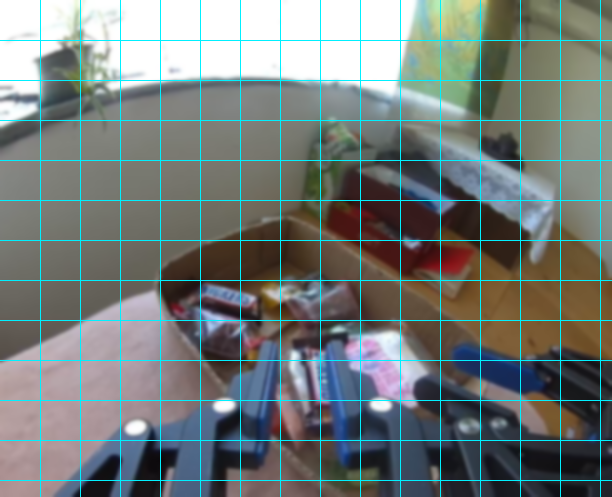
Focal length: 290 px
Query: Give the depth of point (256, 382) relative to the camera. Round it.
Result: 9 centimetres
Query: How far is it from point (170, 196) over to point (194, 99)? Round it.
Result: 24 centimetres
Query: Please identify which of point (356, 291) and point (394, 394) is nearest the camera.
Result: Point (394, 394)
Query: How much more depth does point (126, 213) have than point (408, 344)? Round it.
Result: 36 centimetres
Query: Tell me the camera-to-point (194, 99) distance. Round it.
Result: 56 centimetres
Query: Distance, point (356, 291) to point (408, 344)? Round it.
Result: 9 centimetres
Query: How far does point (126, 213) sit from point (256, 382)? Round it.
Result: 65 centimetres
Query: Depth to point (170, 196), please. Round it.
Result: 65 centimetres
